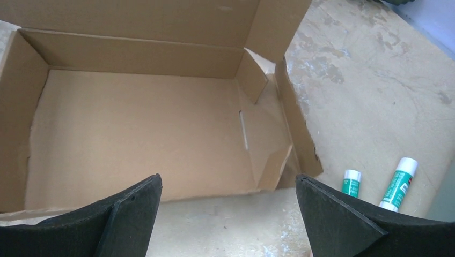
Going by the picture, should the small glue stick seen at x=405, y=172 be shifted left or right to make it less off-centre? left
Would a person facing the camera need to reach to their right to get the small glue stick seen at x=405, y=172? no
